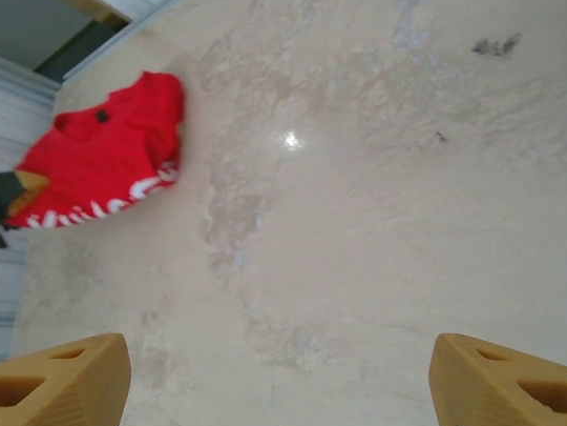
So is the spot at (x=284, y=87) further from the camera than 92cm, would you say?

No

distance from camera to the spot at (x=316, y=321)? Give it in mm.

The depth is 339mm.

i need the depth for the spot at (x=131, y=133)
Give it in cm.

48.7cm.

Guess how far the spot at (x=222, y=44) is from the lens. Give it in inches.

The camera is 19.9in from the spot at (x=222, y=44).

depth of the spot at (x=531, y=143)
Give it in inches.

Approximately 10.5in.

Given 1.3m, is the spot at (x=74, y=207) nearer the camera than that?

Yes

